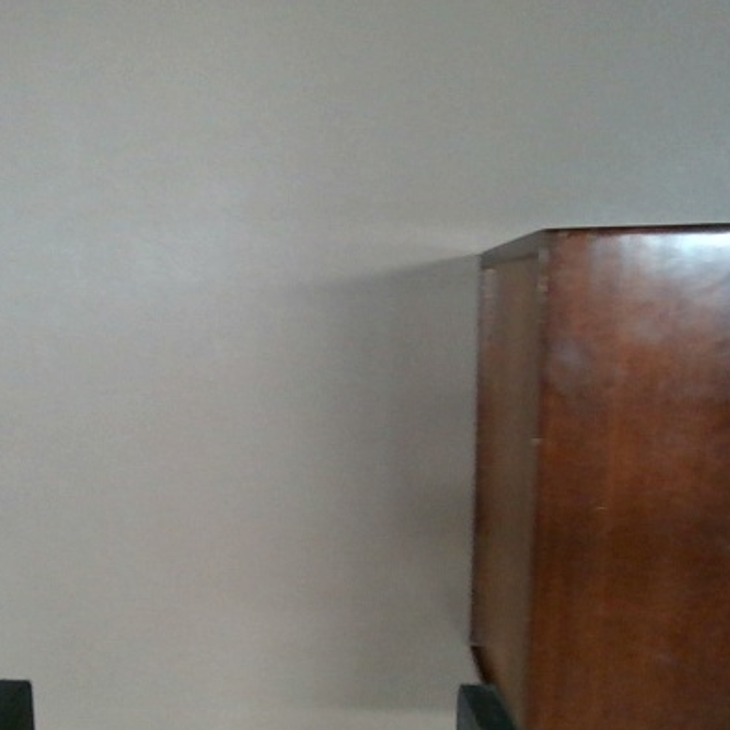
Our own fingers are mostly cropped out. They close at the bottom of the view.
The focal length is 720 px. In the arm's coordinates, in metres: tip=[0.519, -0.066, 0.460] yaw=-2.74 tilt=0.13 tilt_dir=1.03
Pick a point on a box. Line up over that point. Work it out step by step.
Box: pixel (701, 517)
Going straight down, the gripper lands at: (334, 434)
Offset right in the picture ≈ 0.211 m
Offset up in the picture ≈ -0.018 m
Picture right, in the arm's axes = (cos(yaw), sin(yaw)) = (cos(-2.74), sin(-2.74)) = (-0.920, -0.391)
Picture up, in the arm's axes = (-sin(yaw), cos(yaw)) = (0.391, -0.920)
Move = offset right · picture right + offset up · picture up = 0.211 · (-0.920, -0.391) + (-0.018) · (0.391, -0.920) = (-0.201, -0.066) m
New position = tip + move = (0.519, -0.066) + (-0.201, -0.066) = (0.318, -0.132) m
Length of the move = √((-0.201)² + (-0.066)²) = 0.212 m
Already lined up (within 0.02 m)? 0.212 ≥ 0.02, so no
